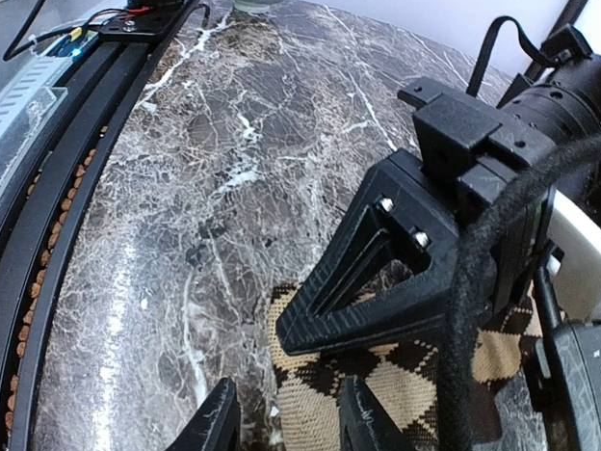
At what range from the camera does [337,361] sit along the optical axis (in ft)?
0.421

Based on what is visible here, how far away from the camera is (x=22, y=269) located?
0.383 feet

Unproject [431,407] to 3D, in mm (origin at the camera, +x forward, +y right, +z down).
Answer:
(129, 61, 84)

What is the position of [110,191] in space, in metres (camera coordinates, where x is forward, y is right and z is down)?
(0.157, -0.102, -0.018)

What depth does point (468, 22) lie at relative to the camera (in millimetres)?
533

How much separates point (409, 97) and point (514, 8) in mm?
705

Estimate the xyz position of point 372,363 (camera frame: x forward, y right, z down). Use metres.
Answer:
(0.133, 0.032, 0.060)

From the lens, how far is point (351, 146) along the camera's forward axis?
0.758 feet

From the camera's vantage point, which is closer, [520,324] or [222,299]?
[222,299]

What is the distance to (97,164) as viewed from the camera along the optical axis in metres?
0.164

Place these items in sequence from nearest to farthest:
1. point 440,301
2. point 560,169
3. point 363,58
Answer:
point 560,169
point 440,301
point 363,58

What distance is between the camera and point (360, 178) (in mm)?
213

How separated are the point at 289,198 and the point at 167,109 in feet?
0.363

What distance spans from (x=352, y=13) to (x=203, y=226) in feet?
1.625

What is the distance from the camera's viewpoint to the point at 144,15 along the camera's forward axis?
0.915 feet

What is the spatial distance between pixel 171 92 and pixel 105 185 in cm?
10.0

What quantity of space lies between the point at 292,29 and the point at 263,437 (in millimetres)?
403

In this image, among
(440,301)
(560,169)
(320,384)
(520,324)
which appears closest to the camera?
(560,169)

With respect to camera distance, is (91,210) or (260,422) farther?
(91,210)

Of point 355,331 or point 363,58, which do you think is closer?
point 355,331

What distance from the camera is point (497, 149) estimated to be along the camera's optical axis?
0.082 m

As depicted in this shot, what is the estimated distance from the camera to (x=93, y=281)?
4.99 inches

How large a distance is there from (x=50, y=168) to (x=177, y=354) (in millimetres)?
134
